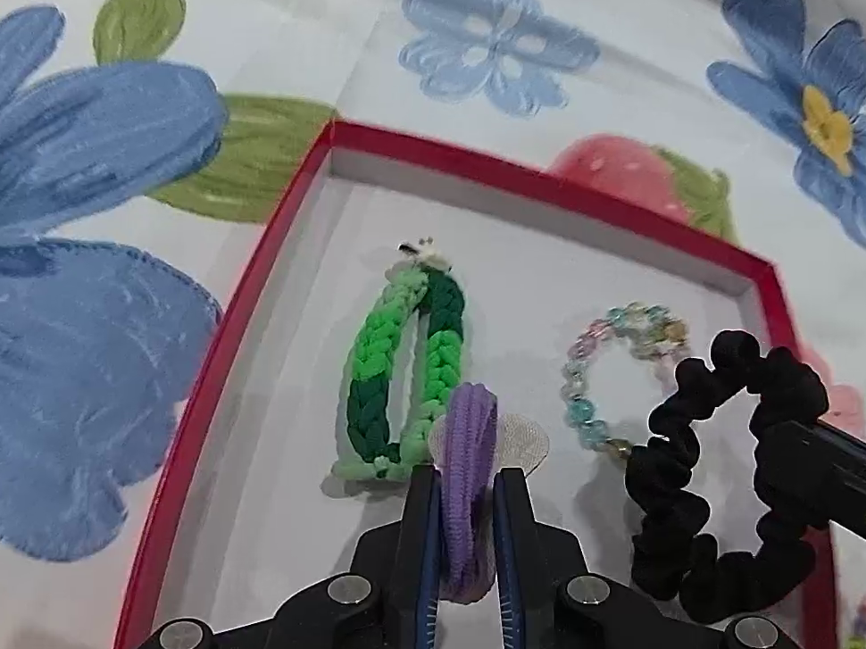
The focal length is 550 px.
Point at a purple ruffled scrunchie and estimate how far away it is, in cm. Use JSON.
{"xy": [469, 452], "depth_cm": 12.3}
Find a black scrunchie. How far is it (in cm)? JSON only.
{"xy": [677, 561], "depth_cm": 14.8}
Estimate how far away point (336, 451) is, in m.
0.156
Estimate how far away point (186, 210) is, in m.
0.171
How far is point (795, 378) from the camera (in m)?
0.136
